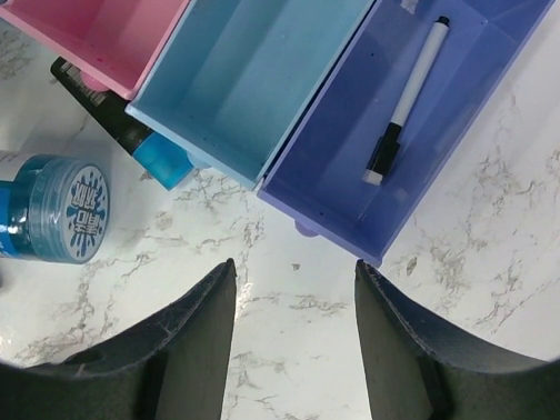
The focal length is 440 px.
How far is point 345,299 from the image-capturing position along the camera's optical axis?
1.005 ft

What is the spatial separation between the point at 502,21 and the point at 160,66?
0.195 metres

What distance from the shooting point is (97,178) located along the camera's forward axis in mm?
276

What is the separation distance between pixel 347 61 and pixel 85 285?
0.775 feet

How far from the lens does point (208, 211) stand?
0.984 ft

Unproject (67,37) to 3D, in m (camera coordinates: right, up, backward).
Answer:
(-0.118, 0.096, -0.245)

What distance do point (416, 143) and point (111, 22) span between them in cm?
20.7

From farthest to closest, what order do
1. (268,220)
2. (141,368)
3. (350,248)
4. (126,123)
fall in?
(268,220) → (126,123) → (350,248) → (141,368)

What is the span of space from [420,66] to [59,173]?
226 millimetres

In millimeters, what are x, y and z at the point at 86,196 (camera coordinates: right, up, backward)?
(-116, 8, -265)

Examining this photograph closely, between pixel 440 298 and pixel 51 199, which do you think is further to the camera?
pixel 440 298

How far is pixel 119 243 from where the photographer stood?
0.306 m

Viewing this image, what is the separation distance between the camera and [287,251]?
302 mm

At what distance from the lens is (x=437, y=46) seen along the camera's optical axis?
0.270 metres

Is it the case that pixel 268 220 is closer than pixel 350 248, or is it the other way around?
pixel 350 248

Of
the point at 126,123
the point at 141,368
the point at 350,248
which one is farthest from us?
the point at 126,123

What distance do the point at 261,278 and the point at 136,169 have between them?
0.371ft

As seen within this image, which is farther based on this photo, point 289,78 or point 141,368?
point 289,78

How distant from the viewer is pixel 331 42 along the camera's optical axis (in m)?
0.275

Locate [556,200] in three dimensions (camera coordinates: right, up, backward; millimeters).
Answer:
(191, 7, -290)

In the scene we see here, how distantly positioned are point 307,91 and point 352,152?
4.9 cm

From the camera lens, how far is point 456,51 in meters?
0.275

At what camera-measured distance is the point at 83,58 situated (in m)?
0.216
